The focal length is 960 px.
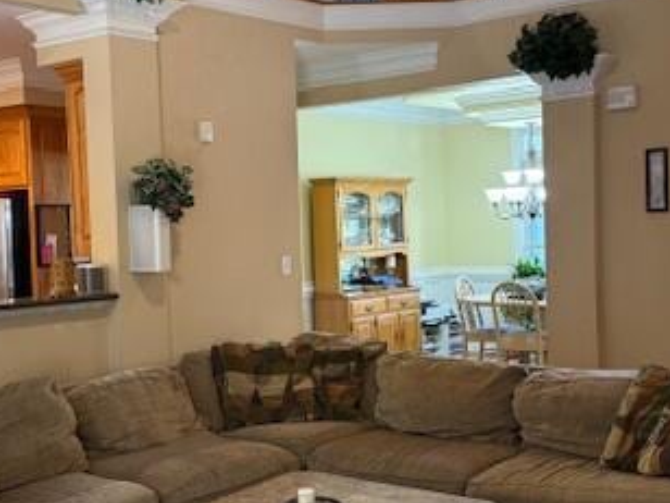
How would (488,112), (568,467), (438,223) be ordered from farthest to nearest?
(438,223)
(488,112)
(568,467)

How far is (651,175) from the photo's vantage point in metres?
5.78

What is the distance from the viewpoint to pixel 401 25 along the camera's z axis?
255 inches

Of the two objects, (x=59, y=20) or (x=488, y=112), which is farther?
(x=488, y=112)

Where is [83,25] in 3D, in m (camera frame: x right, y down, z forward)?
(-1.34, -1.20, 5.06)

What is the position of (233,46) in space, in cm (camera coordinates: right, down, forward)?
(-62, -125, 582)

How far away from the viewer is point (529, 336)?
771 cm

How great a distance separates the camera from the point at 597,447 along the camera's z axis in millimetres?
4189

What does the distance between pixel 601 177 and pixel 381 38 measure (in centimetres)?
172

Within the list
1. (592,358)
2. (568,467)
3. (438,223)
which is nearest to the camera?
(568,467)

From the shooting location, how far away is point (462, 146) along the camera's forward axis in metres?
10.9

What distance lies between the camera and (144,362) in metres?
5.26

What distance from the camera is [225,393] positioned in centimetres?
516

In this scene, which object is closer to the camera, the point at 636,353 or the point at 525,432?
the point at 525,432

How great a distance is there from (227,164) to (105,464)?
2187mm

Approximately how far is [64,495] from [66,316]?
136 cm

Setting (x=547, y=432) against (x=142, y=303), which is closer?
(x=547, y=432)

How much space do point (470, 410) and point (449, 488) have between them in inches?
22.3

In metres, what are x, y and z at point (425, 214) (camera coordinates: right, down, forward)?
(0.99, -0.41, 10.70)

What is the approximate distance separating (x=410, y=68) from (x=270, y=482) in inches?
147

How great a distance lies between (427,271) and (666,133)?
513 cm

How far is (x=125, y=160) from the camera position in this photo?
514 cm

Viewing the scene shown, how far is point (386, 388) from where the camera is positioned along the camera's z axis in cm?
498
